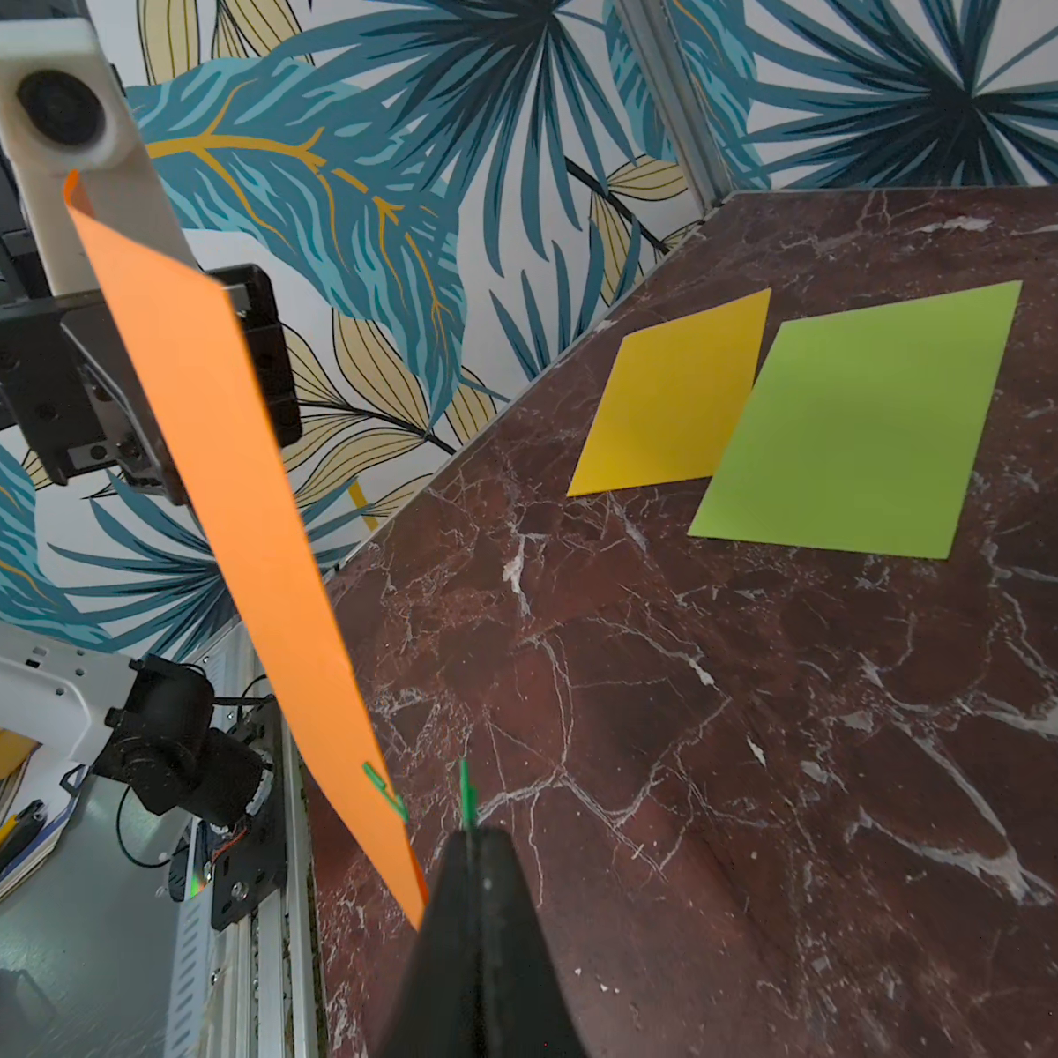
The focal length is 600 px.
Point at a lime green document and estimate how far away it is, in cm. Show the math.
Position in the image: (849, 457)
Opposite edges: (757, 381), (979, 441)
Apparent size = √((979 − 757)² + (441 − 381)²) = 230 px
True size ≈ 15.5 cm
Depth = focal length × true size / apparent size = 600 × 15.5 / 230 = 40.4 cm
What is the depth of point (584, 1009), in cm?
28.8
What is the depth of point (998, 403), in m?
0.345
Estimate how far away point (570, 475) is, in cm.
55.4
